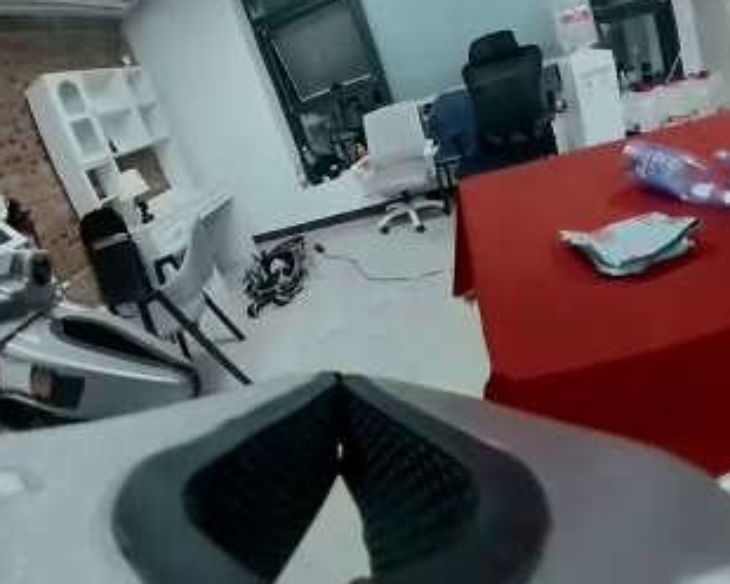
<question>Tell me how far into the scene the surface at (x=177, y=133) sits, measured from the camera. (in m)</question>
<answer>The z-distance from the camera to the surface at (x=177, y=133) is 2.669 metres.</answer>
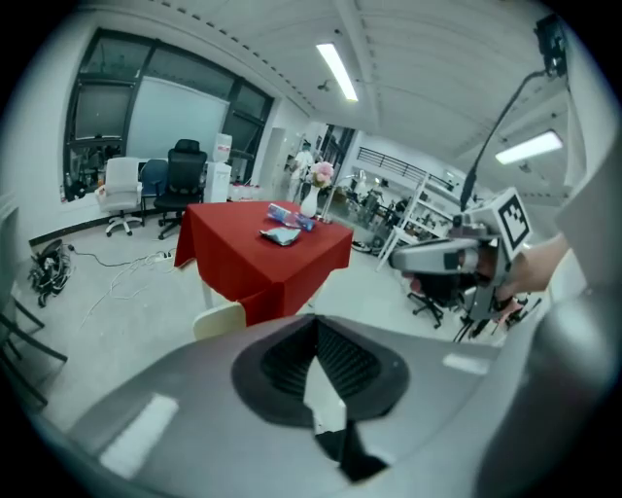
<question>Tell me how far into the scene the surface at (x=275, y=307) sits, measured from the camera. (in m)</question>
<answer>The z-distance from the camera to the surface at (x=275, y=307) is 0.377 metres.</answer>
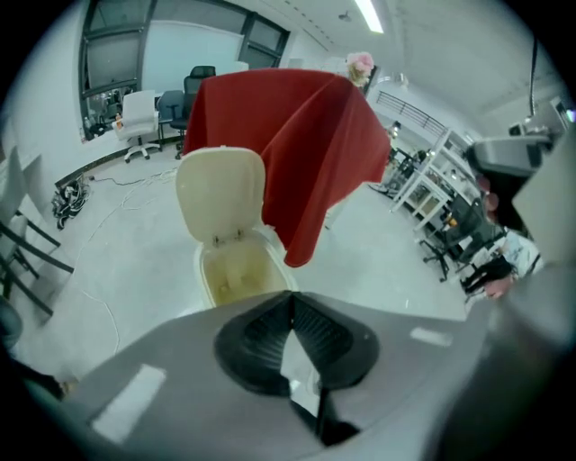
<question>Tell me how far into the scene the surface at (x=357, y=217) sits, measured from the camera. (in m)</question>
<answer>The z-distance from the camera to the surface at (x=357, y=217) is 1.448 metres.</answer>
